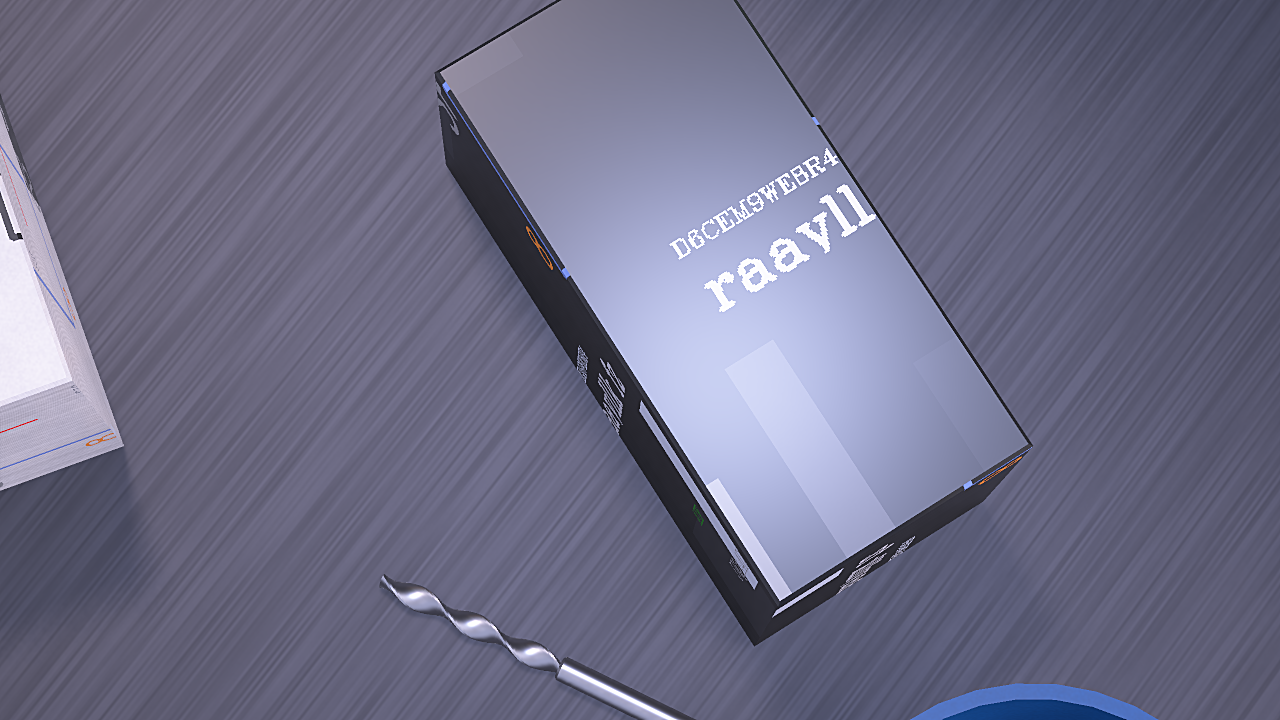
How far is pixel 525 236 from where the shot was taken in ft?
2.041

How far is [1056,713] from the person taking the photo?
0.588 metres

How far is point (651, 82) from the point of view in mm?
609

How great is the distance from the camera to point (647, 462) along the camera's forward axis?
2.123 ft

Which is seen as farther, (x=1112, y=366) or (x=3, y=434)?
(x=1112, y=366)

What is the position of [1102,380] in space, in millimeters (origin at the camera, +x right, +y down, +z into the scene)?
(102, 5, 672)

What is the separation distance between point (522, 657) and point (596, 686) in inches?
0.67

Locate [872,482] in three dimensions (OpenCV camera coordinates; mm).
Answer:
(45, 24, 593)

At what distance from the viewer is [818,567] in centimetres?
59.0

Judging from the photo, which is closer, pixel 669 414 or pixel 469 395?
pixel 669 414

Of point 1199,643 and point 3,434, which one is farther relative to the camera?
point 1199,643

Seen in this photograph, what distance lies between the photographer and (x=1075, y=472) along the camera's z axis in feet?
2.192

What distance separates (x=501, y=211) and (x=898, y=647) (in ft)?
0.422

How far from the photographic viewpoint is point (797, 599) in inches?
23.66

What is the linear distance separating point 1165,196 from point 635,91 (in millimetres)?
141

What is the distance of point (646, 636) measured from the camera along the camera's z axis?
2.159 feet
